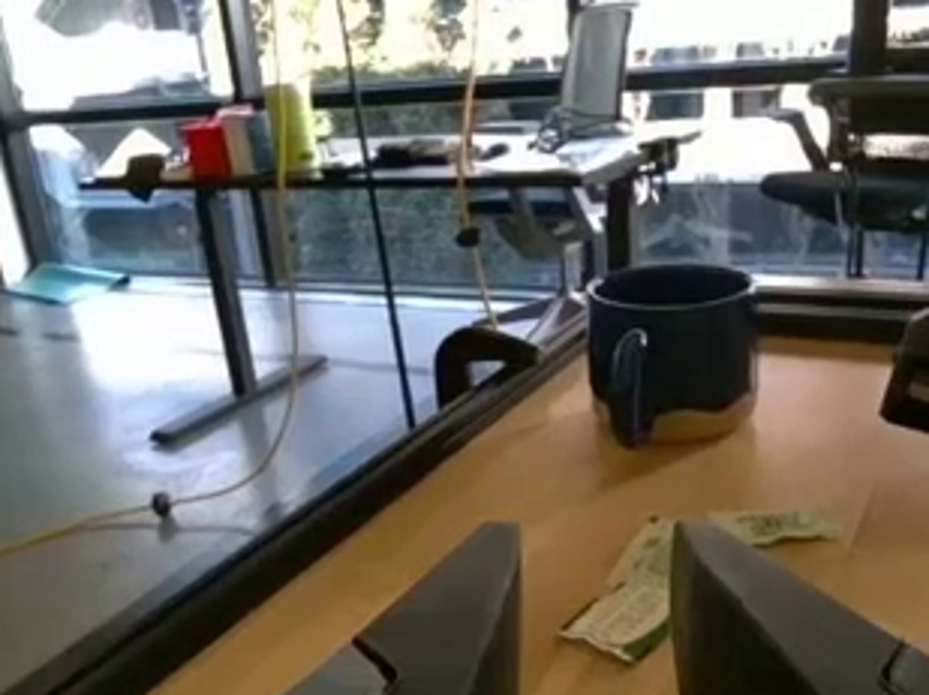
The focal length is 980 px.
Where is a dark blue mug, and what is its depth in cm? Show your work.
Location: (671, 311)
Edge pixels: (590, 356), (756, 356)
Span in pixels = 756 − 590 = 166 px
Actual span ≈ 10.0 cm
Depth = focal length × actual span ÷ span in pixels = 980 × 10.0 ÷ 166 = 59.0 cm
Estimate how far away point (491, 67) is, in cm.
344.9
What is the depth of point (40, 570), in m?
2.339
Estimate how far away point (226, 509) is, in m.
2.573
